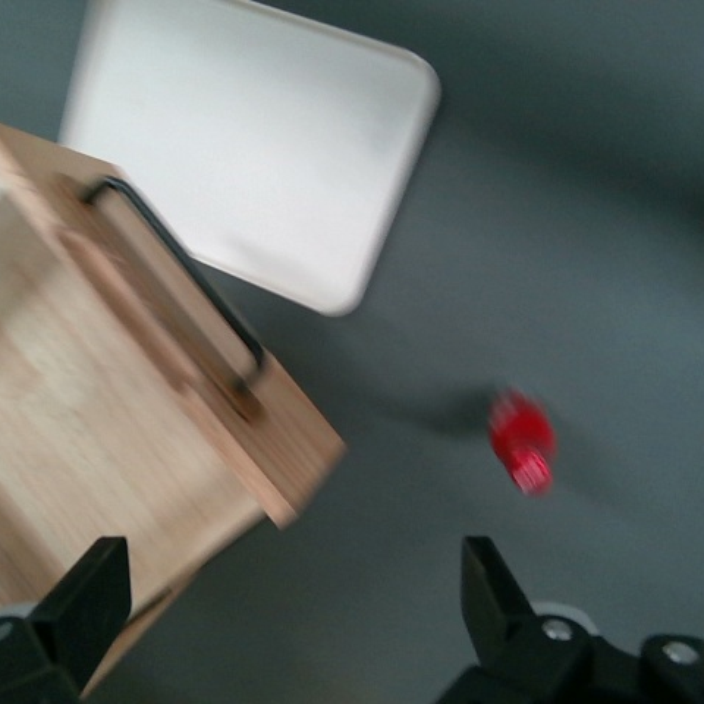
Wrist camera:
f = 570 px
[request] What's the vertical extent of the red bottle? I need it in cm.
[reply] 17.1
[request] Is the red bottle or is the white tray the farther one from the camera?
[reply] white tray
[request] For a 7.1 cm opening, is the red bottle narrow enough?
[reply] Yes.
